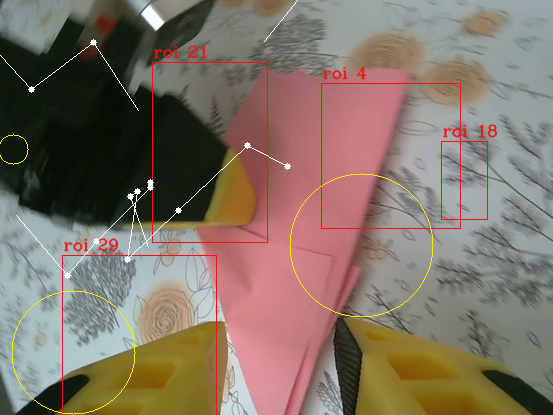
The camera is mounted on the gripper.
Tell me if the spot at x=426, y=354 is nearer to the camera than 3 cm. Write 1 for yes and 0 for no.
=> 0
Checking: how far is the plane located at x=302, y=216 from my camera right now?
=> 17.5 cm
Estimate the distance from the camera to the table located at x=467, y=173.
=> 15.8 cm
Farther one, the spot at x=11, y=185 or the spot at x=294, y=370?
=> The spot at x=294, y=370
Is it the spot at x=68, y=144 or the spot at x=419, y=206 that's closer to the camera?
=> The spot at x=68, y=144
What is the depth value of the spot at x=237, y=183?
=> 15.8 cm
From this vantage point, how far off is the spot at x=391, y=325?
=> 15.0 cm
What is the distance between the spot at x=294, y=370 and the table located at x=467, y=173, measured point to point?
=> 12.2 cm
